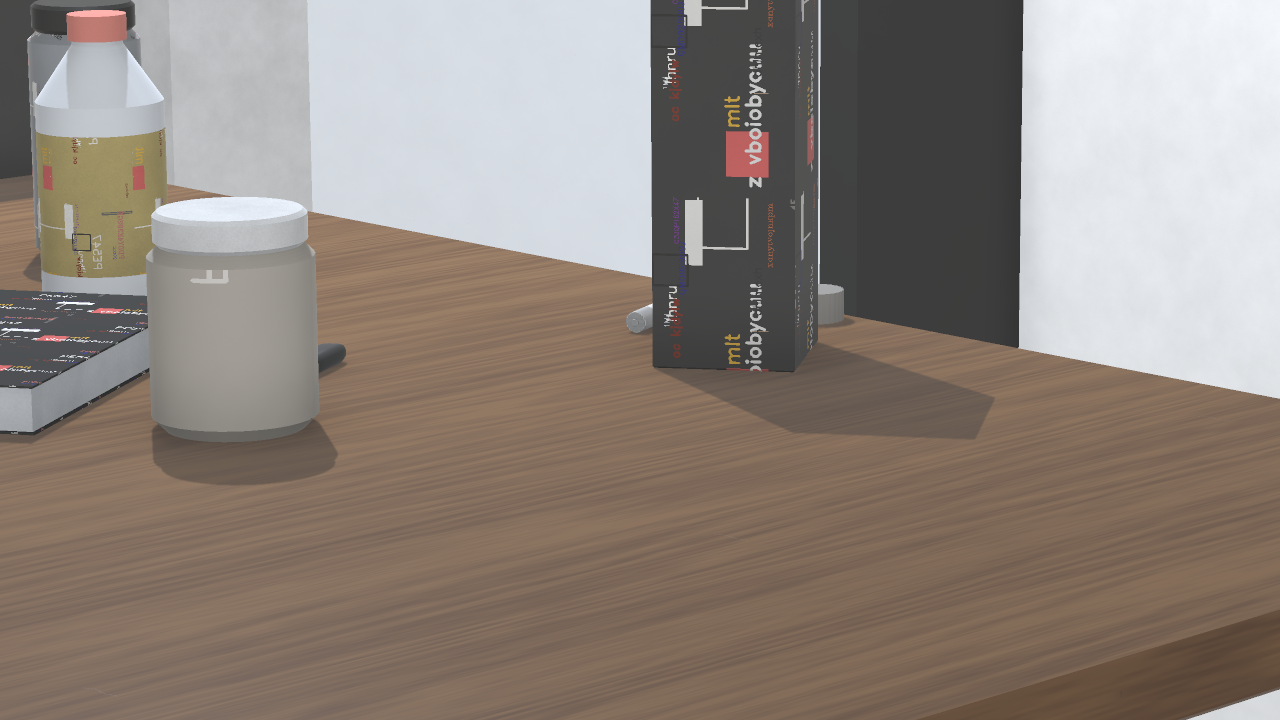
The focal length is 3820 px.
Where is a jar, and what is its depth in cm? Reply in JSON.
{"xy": [232, 319], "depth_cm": 162.1}
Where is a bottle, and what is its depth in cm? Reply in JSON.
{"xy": [98, 162], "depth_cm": 192.1}
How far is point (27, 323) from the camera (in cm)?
178.5
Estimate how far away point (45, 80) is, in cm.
203.8
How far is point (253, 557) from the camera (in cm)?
145.0
